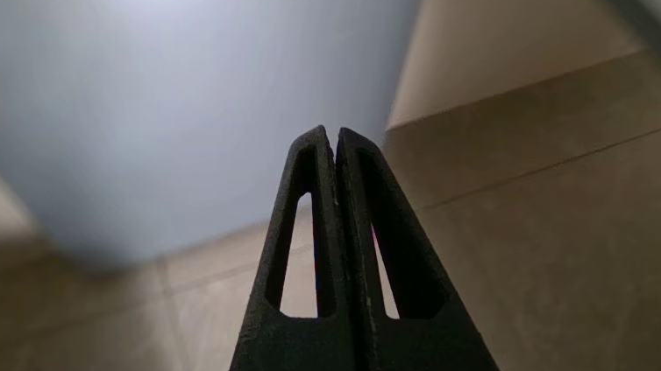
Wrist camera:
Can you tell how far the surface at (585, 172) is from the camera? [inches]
I'd say 52.3 in.
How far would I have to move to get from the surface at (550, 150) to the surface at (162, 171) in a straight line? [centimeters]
Around 90.0 cm.
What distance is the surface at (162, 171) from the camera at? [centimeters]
88.1 cm from the camera.
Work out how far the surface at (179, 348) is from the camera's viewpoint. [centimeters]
Roughly 108.9 cm from the viewpoint.
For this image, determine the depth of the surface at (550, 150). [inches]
Depth: 53.0 in.
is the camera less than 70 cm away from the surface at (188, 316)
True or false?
false
